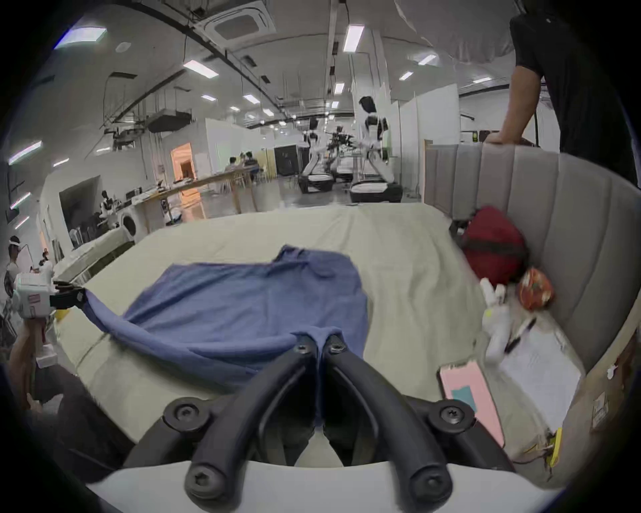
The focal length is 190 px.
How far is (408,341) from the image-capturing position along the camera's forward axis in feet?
0.902

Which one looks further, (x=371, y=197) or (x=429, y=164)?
(x=371, y=197)

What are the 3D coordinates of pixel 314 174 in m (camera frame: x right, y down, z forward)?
(-0.129, -1.685, 3.649)

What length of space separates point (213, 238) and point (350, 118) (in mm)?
8307

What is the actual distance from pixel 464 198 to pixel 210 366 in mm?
892

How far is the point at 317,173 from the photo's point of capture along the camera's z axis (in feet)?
12.074

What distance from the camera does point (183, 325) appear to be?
1.081ft

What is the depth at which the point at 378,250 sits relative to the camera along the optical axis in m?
0.547

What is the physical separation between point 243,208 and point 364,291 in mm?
3762

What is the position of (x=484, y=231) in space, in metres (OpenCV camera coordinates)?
(0.440, -0.069, 0.382)

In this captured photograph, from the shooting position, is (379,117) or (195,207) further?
(195,207)

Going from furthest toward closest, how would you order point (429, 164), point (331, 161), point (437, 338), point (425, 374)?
1. point (331, 161)
2. point (429, 164)
3. point (437, 338)
4. point (425, 374)

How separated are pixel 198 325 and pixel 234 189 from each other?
72.85 inches

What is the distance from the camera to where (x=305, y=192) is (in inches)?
146.96

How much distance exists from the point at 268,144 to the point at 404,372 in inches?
345.75

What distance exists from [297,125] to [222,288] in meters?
8.434

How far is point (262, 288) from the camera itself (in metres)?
0.434

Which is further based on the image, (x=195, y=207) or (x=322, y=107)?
(x=322, y=107)

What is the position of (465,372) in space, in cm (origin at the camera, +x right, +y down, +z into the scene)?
(21.9, 17.5, 19.5)

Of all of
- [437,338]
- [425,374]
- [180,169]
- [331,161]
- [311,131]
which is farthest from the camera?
[180,169]

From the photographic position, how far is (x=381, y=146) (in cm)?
205.0

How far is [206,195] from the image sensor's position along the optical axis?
6.241 meters

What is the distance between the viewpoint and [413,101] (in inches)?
88.58
